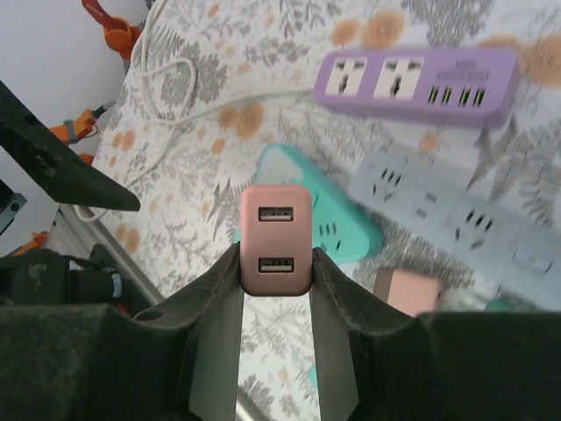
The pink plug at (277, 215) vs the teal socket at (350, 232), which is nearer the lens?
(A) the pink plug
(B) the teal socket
A
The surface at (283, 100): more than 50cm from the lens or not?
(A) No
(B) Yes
A
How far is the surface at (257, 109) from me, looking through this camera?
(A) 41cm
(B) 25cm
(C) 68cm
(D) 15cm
A
